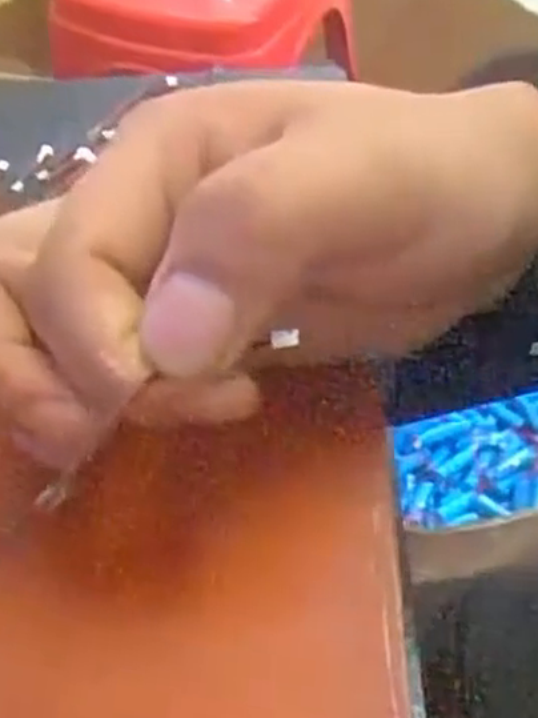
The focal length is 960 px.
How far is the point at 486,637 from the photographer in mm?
444

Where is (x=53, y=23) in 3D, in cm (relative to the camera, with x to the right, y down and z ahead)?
(-22.2, -34.5, 99.3)

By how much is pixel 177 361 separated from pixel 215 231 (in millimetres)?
23

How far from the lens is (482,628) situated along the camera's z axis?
445mm

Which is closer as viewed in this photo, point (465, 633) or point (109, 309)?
point (109, 309)

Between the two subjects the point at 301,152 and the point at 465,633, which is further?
the point at 465,633

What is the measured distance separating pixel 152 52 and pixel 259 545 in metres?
0.874

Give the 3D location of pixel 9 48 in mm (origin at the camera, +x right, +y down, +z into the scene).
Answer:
(-296, -354, 1099)

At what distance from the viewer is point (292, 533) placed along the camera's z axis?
8.29 inches

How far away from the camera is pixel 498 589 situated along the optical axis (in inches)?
17.70

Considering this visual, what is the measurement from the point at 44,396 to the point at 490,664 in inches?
13.14

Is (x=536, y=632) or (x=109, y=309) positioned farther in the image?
(x=536, y=632)

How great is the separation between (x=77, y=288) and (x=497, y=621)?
340 millimetres

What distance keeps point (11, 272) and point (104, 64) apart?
35.40 inches

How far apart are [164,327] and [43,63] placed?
3.439 ft

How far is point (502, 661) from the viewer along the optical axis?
44.0cm

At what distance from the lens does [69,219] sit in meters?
0.166

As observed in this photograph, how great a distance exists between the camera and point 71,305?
0.163m

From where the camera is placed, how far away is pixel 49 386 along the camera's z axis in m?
0.170

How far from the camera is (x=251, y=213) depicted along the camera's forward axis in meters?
0.153

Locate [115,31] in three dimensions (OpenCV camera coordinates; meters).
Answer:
(-0.158, -0.334, 0.987)
